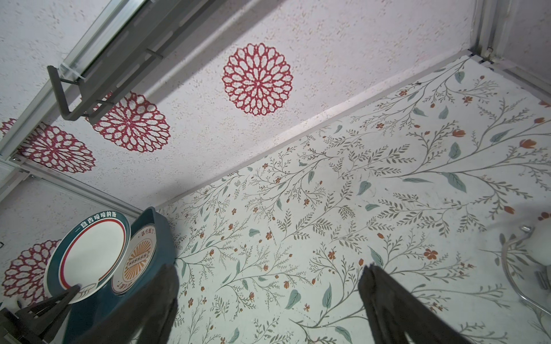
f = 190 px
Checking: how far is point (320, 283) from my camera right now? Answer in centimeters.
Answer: Around 32.0 centimeters.
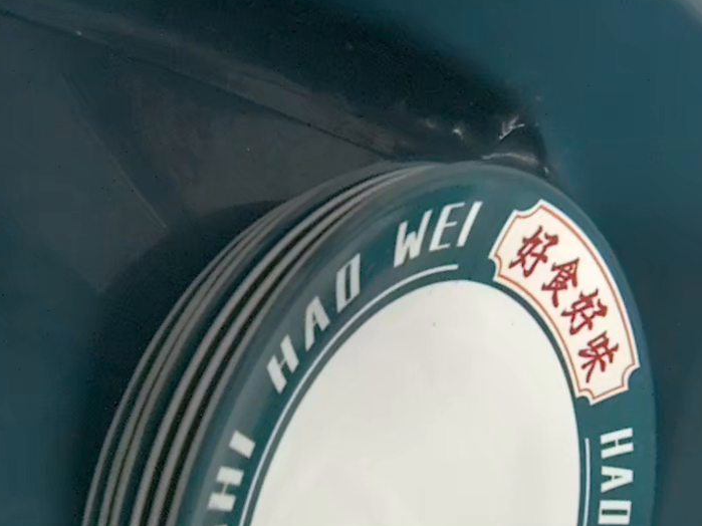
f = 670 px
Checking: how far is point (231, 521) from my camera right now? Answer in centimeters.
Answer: Around 10.9 centimeters.
